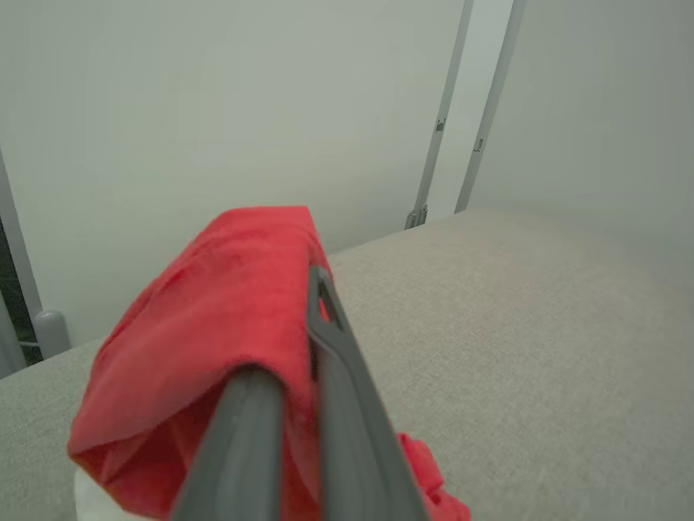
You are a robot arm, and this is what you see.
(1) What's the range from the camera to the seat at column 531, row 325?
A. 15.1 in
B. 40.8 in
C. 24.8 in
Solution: A
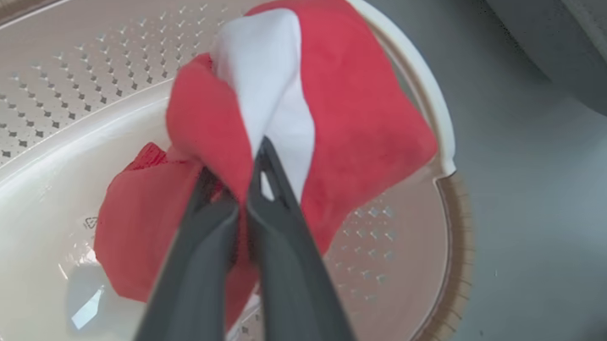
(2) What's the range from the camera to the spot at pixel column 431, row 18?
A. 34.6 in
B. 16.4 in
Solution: B
